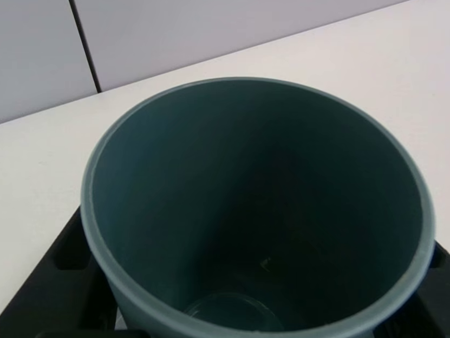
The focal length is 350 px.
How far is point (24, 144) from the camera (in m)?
0.279
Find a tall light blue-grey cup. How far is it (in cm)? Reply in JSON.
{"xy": [259, 211], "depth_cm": 12.7}
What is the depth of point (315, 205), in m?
0.111
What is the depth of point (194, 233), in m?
0.132
